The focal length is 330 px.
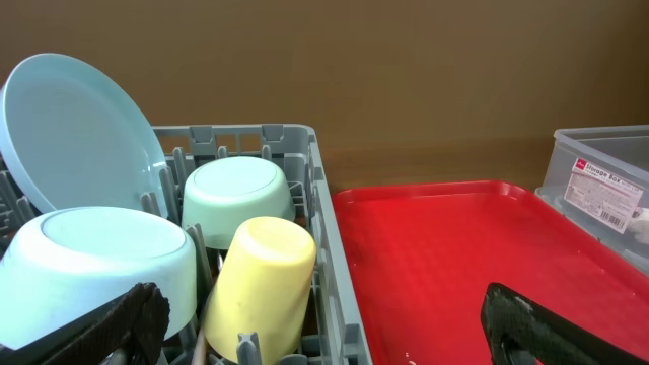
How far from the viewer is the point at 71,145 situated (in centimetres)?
31.0

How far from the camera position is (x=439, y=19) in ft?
1.849

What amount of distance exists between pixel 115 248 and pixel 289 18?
453 mm

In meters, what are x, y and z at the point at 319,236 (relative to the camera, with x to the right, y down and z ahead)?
(-0.005, 0.046, 0.283)

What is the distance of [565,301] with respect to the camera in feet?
1.028

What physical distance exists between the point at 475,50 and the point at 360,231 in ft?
1.410

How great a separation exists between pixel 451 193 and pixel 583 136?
18.8cm

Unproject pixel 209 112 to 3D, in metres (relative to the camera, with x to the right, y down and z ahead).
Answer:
(-0.203, -0.125, 0.576)

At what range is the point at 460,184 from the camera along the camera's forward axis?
0.484 metres

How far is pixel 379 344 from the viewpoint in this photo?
0.883ft

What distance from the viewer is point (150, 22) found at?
1.631ft

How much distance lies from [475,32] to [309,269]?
56.4cm

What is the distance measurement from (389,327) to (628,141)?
1.493ft

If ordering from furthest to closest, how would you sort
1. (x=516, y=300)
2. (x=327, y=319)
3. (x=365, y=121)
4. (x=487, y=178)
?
(x=365, y=121) > (x=487, y=178) > (x=327, y=319) > (x=516, y=300)

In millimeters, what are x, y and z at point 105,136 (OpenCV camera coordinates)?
(-235, -51, 350)

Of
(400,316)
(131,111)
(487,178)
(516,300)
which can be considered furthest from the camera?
(487,178)

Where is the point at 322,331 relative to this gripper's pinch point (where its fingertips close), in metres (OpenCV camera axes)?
(-0.001, 0.079, 0.156)

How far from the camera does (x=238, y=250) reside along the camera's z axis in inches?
8.33

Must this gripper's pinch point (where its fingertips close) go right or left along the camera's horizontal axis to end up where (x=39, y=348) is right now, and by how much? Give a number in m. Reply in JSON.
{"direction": "left", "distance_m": 0.051}

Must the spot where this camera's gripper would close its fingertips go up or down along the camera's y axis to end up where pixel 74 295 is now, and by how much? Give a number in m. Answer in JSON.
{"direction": "down", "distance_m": 0.027}

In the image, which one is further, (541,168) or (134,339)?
(541,168)

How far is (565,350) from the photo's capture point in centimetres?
6.3

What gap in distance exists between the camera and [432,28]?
1.866 ft

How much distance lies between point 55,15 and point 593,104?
3.269ft

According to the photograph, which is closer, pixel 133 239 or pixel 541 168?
pixel 133 239

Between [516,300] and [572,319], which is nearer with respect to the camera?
[516,300]

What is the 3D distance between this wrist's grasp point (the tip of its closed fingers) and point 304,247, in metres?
0.123
